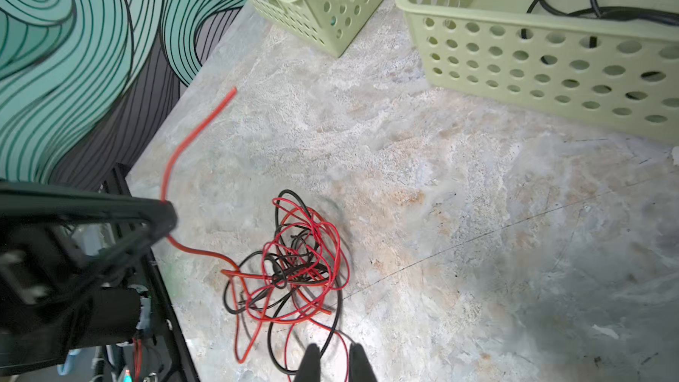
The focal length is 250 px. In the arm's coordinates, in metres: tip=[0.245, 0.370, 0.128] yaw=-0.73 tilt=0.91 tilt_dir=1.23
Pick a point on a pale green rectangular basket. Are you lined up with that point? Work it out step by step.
Pale green rectangular basket: pixel (601, 72)
Spot straight below the gripper: (399, 336)
Offset right in the image: about 0.136 m
Offset up in the image: about 0.133 m
Image right, in the arm's axes = (cos(yaw), sin(yaw)) = (cos(-0.73), sin(-0.73)) = (0.745, -0.667)
Image up, in the arm's axes = (-sin(yaw), cos(yaw)) = (0.667, 0.745)
Move = offset right * image right + offset up * image up = 0.136 * (0.745, -0.667) + 0.133 * (0.667, 0.745) = (0.190, 0.008) m
Goal = tip + move = (0.245, 0.370) + (0.190, 0.008) = (0.435, 0.378) m
Length of the move = sqrt(0.190^2 + 0.008^2) = 0.190 m
Lined up (within 0.02 m)? 0.190 >= 0.02, so no
